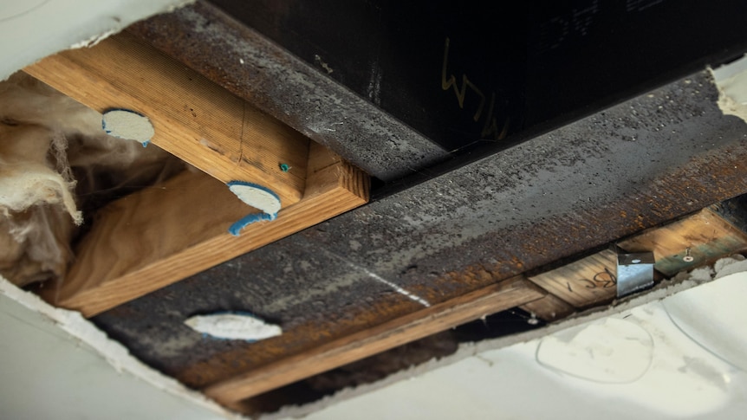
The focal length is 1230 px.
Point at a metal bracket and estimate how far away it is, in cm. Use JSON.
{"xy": [634, 272], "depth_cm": 135.1}
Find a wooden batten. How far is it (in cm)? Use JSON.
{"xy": [375, 339], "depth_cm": 151.4}
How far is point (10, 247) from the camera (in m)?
1.45
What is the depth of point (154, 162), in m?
1.44
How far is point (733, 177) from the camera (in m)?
1.20
